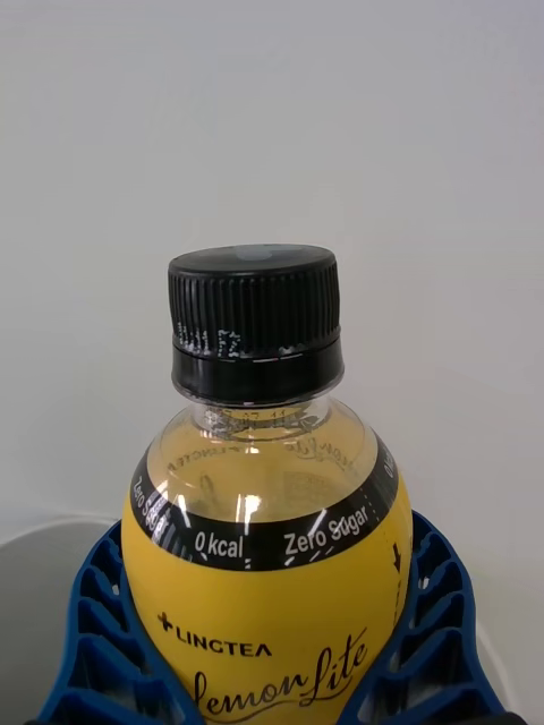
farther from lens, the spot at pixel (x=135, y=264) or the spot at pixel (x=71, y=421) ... The spot at pixel (x=71, y=421).
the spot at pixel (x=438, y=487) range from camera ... 11.7 in.
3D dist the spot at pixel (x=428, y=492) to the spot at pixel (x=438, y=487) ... 0.3 in.
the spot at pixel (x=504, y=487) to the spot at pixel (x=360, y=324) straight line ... 5.7 in.
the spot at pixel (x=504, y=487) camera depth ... 11.4 in.
